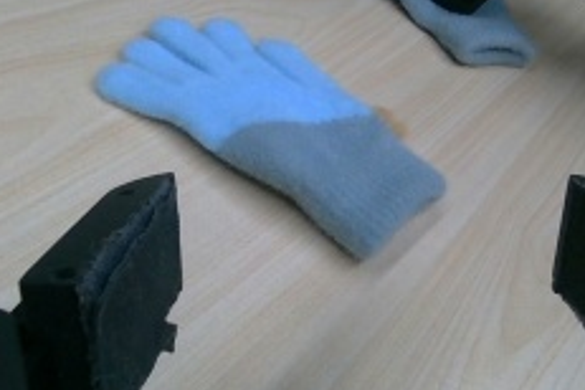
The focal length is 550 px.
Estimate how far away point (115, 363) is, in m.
0.072
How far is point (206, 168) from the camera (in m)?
0.197
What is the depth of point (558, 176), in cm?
26.1
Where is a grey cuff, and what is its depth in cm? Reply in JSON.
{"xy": [338, 165], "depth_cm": 19.4}
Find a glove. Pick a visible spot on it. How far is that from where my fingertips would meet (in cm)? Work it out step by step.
Where the fingertips would meet: at (368, 211), depth ≈ 11.4 cm
Glove: at (241, 92), depth ≈ 21.3 cm
Forward = object depth − fingertip depth = 21.3 − 11.4 = 9.9 cm
Right of the fingertips ≈ -4.1 cm
Down from the fingertips ≈ -4.0 cm
Total distance = √(forward² + right² + down²) = √(9.9² + (-4.1)² + (-4.0)²) = 11.4 cm
